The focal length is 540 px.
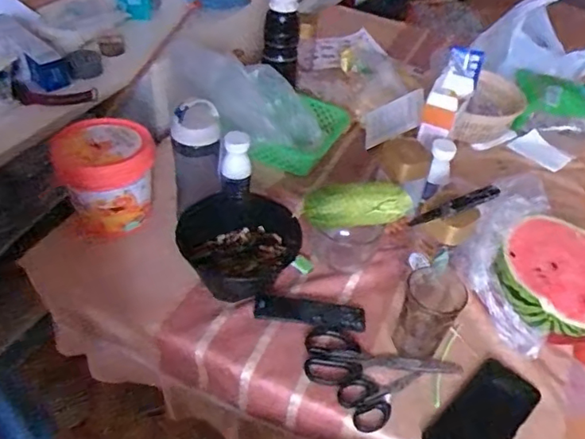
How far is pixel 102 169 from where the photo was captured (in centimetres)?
71.0

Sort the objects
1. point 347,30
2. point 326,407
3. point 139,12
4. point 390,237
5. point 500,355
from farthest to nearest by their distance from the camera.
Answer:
point 347,30 → point 139,12 → point 390,237 → point 500,355 → point 326,407

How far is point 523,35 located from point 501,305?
2.497 feet

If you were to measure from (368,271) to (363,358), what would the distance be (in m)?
0.146

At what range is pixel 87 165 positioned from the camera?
713mm

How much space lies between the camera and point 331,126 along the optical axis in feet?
3.215

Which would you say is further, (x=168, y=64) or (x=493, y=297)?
(x=168, y=64)

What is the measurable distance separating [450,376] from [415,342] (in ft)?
0.218

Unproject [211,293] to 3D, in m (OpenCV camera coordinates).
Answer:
(-0.111, 0.101, 0.732)

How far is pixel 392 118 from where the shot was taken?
1.016 m

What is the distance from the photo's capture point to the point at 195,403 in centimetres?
76.2

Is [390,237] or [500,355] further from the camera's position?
[390,237]

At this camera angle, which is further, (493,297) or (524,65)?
(524,65)

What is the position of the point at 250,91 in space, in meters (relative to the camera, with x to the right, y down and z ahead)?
(-0.074, -0.229, 0.962)

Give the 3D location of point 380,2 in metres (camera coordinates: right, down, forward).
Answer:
(0.364, -0.899, 2.240)

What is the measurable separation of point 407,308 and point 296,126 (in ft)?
1.467

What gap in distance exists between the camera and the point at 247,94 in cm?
96.1

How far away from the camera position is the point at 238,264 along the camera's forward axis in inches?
29.06

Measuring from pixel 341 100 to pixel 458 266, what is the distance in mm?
492

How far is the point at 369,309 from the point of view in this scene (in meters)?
0.745

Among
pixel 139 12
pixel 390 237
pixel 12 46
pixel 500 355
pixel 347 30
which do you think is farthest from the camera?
pixel 347 30

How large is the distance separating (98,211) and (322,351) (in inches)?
14.44

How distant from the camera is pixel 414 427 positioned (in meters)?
0.625
